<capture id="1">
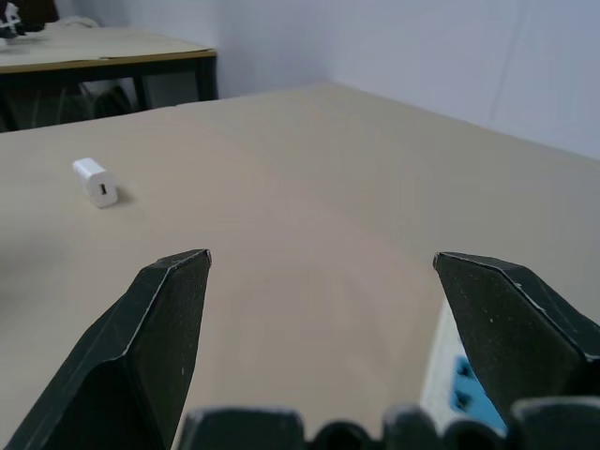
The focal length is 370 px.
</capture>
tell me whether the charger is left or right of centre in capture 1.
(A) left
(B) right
(A)

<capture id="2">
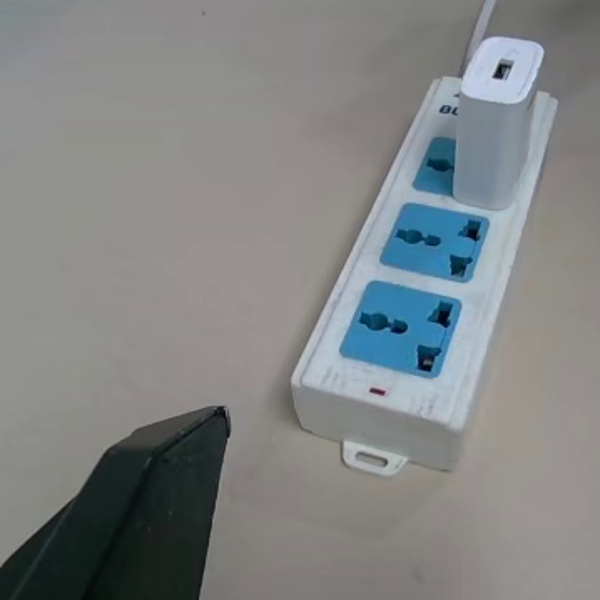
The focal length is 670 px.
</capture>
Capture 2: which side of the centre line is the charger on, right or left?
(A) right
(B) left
(A)

